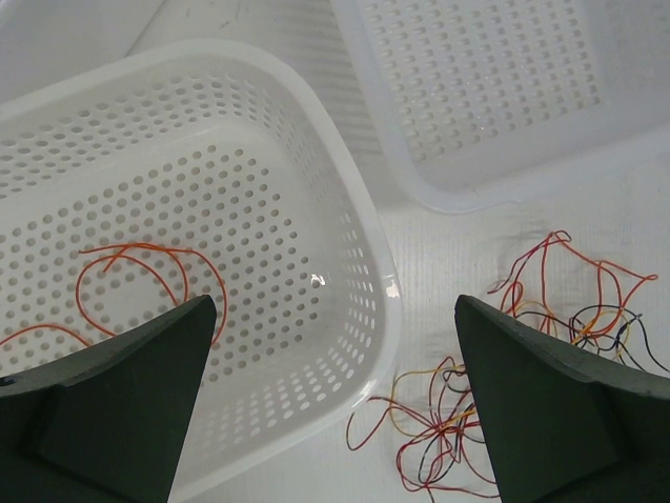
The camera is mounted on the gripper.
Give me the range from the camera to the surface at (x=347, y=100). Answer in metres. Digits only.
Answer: 0.324
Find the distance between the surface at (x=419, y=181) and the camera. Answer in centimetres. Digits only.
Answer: 22.8
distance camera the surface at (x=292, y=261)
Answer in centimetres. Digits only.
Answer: 32.1
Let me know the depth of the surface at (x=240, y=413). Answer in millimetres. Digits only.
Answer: 286
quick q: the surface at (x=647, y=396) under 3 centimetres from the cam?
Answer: No
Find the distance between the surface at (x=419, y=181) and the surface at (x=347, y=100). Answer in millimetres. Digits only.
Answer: 130
